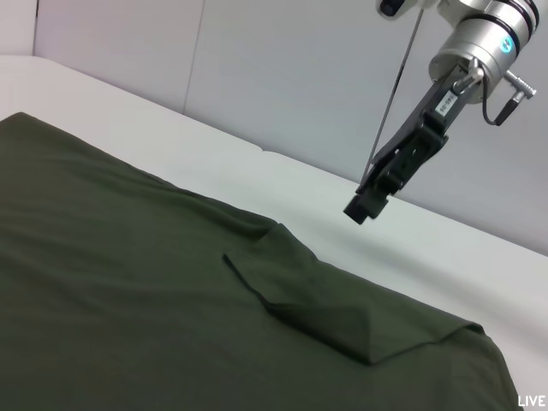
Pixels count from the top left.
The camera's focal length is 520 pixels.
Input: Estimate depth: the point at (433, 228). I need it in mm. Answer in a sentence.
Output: The z-distance from the camera to the point at (433, 228) is 796 mm.
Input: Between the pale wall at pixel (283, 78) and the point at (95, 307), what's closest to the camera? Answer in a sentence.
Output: Comparing the pale wall at pixel (283, 78) and the point at (95, 307), the smaller distance from the camera belongs to the point at (95, 307).
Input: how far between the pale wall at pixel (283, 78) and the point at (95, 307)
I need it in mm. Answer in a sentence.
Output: The Euclidean distance from the pale wall at pixel (283, 78) to the point at (95, 307) measures 637 mm.
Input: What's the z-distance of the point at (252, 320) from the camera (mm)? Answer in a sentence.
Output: Along the camera's viewing axis, the point at (252, 320) is 442 mm out.
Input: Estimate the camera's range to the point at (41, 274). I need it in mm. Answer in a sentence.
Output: The point at (41, 274) has a depth from the camera of 428 mm.
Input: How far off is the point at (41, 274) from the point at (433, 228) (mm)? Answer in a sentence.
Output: Going straight from the point at (433, 228) to the point at (41, 274) covers 570 mm.
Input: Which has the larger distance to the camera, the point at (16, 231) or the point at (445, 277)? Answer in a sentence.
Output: Checking the point at (16, 231) against the point at (445, 277), the farther from the camera turns out to be the point at (445, 277).
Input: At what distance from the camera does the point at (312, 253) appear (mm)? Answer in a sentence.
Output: The distance between the lens and the point at (312, 253) is 567 mm.
